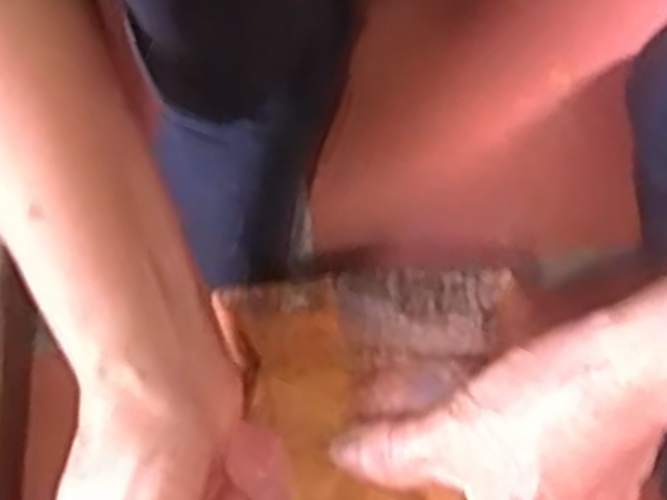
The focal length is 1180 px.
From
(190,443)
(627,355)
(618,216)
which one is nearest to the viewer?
(627,355)

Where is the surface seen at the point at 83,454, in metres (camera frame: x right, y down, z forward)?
(-0.081, 0.066, 0.389)

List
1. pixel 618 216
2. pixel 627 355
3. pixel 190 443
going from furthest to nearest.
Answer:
pixel 618 216, pixel 190 443, pixel 627 355

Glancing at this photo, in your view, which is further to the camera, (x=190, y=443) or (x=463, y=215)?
(x=463, y=215)

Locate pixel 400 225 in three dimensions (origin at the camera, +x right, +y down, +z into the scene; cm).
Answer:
(3.0, -1.1, 53.3)

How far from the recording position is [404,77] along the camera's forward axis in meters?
0.55

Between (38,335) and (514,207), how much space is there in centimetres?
21.7

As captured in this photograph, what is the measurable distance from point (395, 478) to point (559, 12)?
0.25m

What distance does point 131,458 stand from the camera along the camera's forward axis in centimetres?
38.5

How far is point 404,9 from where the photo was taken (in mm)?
554

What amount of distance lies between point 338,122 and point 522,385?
0.672 feet

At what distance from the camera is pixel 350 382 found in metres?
0.43

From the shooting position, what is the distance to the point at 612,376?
1.161 ft

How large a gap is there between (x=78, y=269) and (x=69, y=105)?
0.166 feet

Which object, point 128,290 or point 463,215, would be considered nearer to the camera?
point 128,290

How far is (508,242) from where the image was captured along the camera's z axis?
1.725 ft

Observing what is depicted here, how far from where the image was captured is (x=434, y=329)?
1.377 feet

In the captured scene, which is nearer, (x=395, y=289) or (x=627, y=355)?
(x=627, y=355)

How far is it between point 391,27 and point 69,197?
0.767 feet

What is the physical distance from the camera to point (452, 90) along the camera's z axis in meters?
0.55

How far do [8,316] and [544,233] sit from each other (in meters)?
0.23

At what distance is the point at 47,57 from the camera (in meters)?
0.36

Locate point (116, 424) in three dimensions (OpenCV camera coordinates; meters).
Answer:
(-0.070, 0.056, 0.384)
